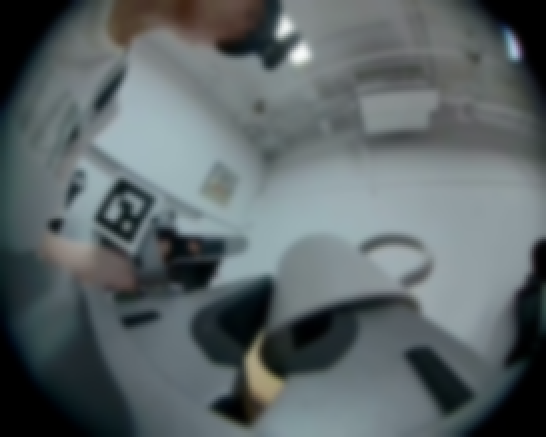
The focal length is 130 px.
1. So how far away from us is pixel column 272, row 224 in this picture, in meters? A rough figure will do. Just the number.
1.8
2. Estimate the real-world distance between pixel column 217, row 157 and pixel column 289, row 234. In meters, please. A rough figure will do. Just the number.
1.5
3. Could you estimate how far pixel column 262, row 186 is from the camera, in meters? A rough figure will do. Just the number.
2.3
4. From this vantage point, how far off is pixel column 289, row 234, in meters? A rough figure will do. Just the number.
1.6
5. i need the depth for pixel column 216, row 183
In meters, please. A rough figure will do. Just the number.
1.7
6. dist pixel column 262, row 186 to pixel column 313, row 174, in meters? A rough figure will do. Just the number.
1.0
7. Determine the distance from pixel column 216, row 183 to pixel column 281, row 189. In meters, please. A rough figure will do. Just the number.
1.0
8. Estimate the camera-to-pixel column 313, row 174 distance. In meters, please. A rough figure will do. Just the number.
1.8
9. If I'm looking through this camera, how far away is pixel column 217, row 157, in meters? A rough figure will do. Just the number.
1.7
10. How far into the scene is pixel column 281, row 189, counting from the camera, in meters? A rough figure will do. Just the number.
2.0
